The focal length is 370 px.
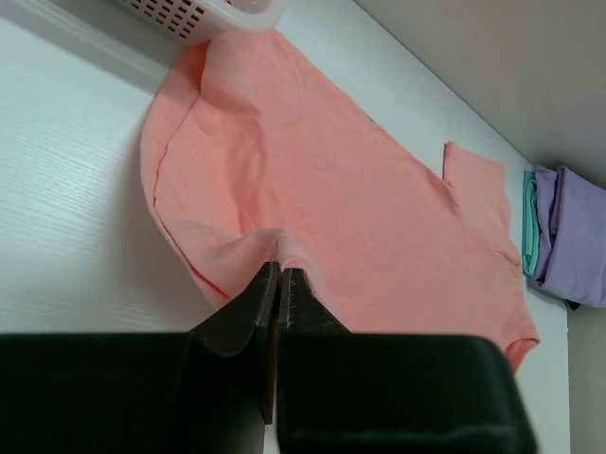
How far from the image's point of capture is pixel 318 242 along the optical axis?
0.40 metres

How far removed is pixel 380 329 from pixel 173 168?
0.959 feet

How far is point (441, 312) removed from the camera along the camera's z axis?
0.51 metres

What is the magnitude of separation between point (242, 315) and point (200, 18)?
28.1cm

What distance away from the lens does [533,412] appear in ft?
2.02

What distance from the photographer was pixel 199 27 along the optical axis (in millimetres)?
309

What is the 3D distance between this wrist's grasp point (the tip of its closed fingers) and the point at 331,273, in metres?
0.27

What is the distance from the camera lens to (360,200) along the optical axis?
17.77 inches

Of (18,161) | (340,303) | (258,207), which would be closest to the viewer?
(18,161)

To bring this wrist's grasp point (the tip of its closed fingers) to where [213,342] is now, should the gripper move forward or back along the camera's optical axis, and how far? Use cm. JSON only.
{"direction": "back", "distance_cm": 7.8}

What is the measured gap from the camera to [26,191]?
0.854 ft

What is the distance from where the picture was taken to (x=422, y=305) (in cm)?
49.0

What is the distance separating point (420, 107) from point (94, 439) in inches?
23.63

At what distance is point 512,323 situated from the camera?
0.62 meters

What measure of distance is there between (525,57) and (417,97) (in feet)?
0.53

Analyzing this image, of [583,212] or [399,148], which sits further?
[583,212]

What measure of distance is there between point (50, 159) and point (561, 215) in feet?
2.56

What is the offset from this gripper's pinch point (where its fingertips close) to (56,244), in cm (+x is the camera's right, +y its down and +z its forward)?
(-16.8, -0.7, 11.7)

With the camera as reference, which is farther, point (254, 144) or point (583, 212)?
point (583, 212)

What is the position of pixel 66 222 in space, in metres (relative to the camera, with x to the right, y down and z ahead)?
(-0.169, -0.006, 0.272)

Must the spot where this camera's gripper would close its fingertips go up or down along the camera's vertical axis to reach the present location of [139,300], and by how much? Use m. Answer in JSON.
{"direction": "down", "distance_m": 0.038}

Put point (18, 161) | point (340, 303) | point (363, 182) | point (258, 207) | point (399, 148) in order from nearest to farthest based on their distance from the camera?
point (18, 161) < point (258, 207) < point (340, 303) < point (363, 182) < point (399, 148)

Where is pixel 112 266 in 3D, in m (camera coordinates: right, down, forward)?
(-0.142, 0.028, 0.285)

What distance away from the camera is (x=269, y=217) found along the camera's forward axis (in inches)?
14.37

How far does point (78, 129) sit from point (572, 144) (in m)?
0.79

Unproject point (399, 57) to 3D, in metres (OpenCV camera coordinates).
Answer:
(0.151, -0.254, 0.541)

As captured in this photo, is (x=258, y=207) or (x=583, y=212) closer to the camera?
(x=258, y=207)
